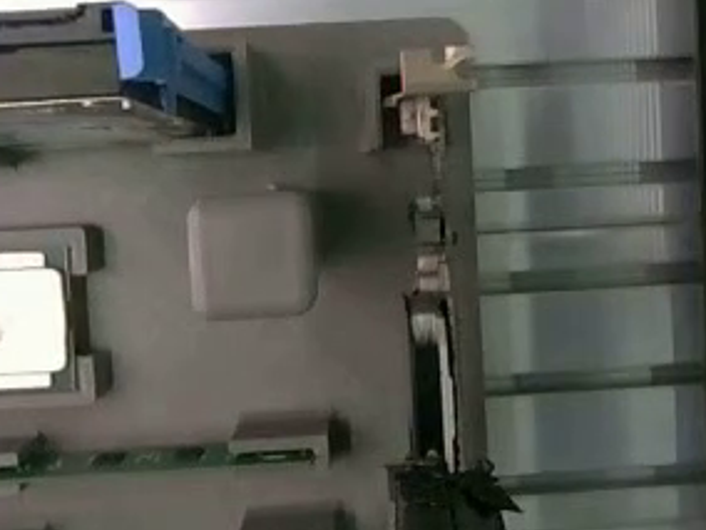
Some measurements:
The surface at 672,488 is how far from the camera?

0.385 m

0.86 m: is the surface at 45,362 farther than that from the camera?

no

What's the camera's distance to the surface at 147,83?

0.229 m

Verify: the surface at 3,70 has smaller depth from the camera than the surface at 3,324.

yes

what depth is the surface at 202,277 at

0.231 m

